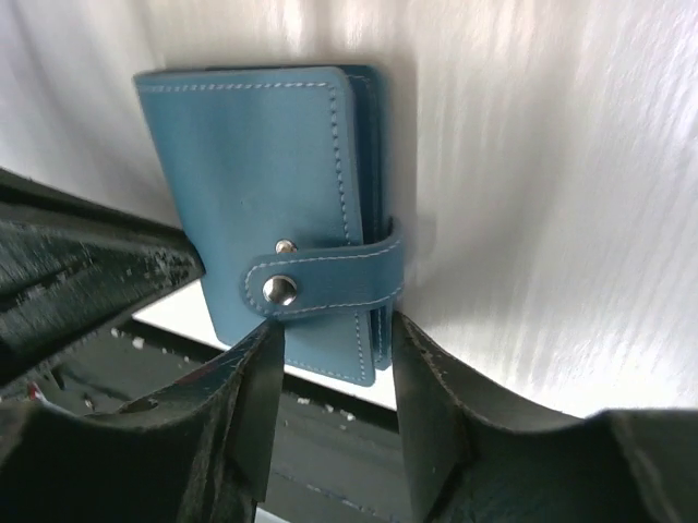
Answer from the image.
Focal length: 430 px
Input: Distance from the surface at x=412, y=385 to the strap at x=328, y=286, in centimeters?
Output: 3.7 centimeters
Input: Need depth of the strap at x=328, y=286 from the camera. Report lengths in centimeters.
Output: 12.2 centimeters
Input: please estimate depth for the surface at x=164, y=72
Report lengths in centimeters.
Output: 13.4 centimeters
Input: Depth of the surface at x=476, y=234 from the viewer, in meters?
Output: 0.121 meters
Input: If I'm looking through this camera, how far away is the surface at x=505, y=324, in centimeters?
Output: 13.2 centimeters
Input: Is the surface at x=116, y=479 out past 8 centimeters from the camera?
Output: no
